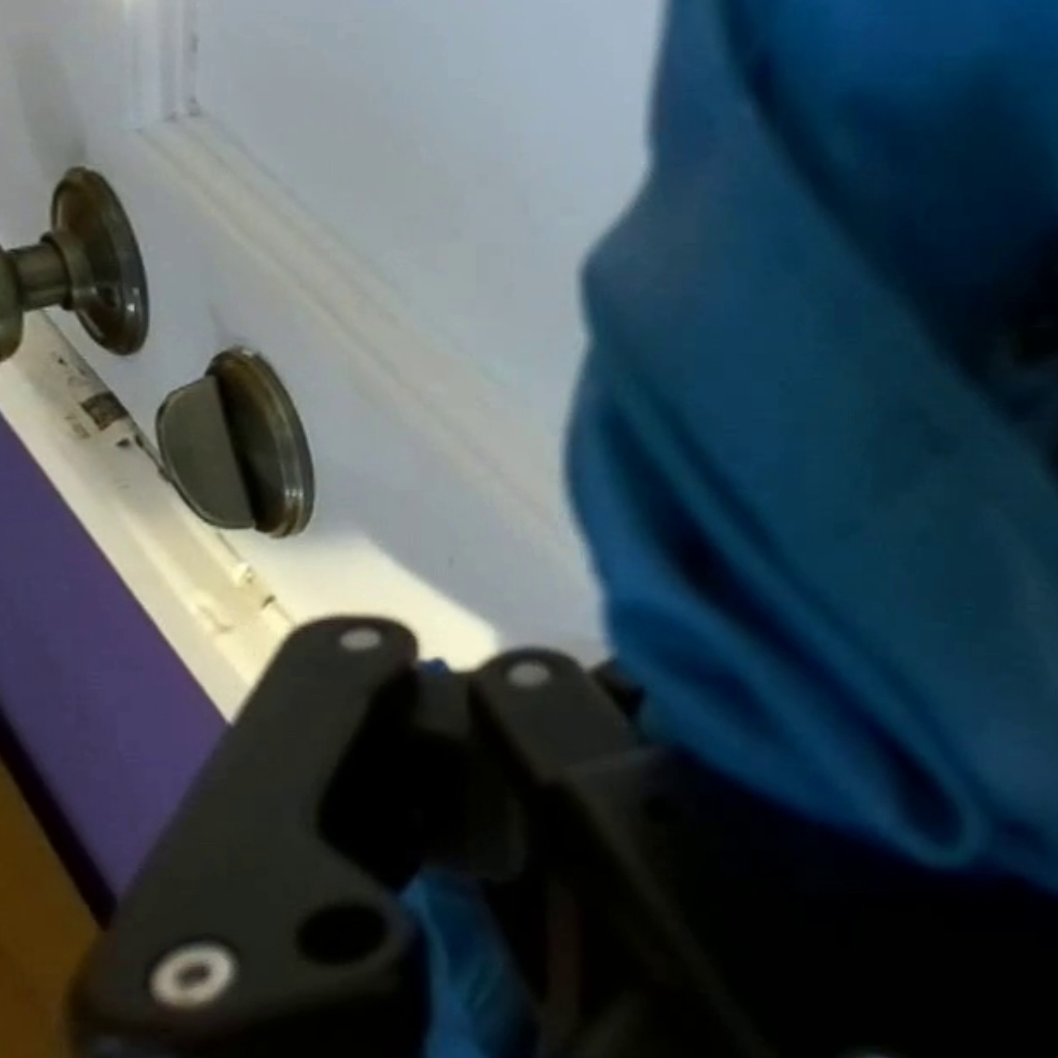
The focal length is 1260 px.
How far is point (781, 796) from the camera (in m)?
0.10
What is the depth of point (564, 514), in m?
0.31
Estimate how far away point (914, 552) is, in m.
0.09
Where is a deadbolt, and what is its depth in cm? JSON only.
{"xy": [233, 435], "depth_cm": 40.5}
